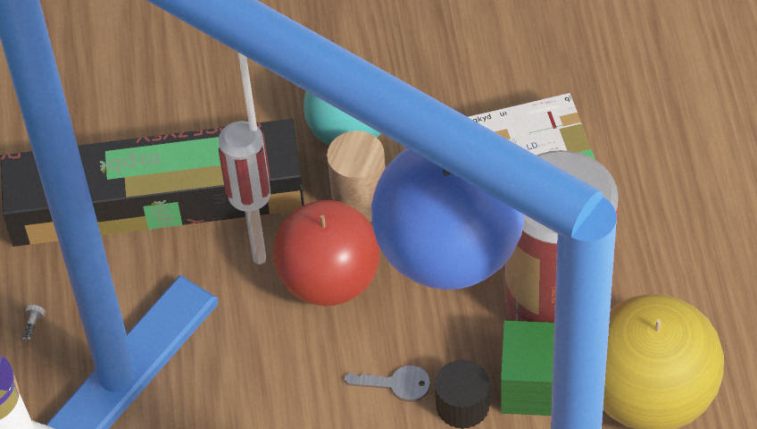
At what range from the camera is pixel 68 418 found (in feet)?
4.685

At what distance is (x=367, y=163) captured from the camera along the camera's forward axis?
147.4 cm

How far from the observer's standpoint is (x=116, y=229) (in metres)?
1.511

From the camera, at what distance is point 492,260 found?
3.297 ft

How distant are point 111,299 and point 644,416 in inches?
12.53

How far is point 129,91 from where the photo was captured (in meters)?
1.579

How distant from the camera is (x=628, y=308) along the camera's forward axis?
1386 mm

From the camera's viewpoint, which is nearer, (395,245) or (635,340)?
(395,245)

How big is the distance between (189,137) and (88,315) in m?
0.187

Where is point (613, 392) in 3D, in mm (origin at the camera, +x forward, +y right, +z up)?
(1374, 138, -104)

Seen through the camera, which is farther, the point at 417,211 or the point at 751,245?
the point at 751,245

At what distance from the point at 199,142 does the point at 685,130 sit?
31.8 cm

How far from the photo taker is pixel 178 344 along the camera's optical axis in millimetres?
1460

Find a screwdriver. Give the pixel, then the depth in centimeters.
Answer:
(246, 178), 108.7 centimeters

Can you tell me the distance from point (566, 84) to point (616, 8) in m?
0.073

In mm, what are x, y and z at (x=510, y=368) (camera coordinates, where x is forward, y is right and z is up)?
(1400, 78, -92)

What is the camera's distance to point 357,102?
978 millimetres

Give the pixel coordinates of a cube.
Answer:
(527, 368)

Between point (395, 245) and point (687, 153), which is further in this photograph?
point (687, 153)
